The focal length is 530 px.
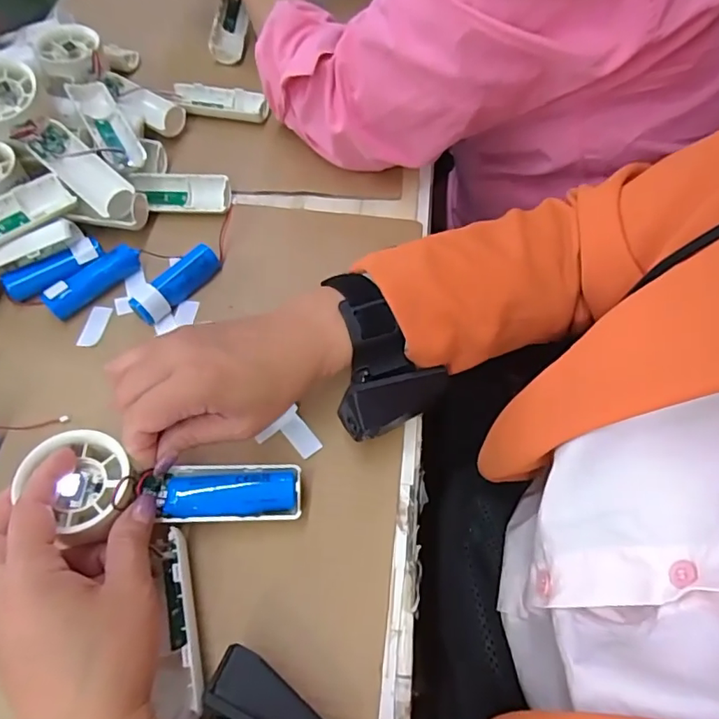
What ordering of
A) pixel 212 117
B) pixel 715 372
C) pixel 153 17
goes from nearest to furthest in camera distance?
1. pixel 715 372
2. pixel 212 117
3. pixel 153 17

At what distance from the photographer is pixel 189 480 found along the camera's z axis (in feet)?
1.007

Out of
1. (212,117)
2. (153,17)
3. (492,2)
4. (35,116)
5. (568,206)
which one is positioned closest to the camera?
(492,2)

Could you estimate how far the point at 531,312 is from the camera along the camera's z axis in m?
0.341

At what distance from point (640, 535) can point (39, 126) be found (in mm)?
491

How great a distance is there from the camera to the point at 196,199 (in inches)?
17.56

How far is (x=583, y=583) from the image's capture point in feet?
0.795

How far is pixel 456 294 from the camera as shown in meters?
0.330

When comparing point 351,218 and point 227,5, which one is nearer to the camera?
point 351,218

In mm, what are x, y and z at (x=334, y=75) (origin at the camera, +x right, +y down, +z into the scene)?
(-19, -214, 396)

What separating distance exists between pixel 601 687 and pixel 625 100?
1.144ft

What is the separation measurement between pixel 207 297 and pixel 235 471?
0.157 metres

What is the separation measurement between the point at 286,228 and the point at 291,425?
180 mm

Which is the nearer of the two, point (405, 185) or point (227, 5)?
point (405, 185)

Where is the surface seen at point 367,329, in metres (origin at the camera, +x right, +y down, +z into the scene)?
(0.005, -0.018, 0.313)

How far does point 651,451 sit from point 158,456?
255 millimetres

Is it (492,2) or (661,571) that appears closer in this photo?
(661,571)

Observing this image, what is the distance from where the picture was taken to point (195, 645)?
0.267 metres

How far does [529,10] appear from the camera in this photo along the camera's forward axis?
0.306 m

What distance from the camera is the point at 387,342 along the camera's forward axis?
1.044 ft

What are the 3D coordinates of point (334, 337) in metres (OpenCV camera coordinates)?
(-0.015, -0.013, 0.312)

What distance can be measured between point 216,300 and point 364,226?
137 millimetres

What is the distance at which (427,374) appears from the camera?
13.24 inches
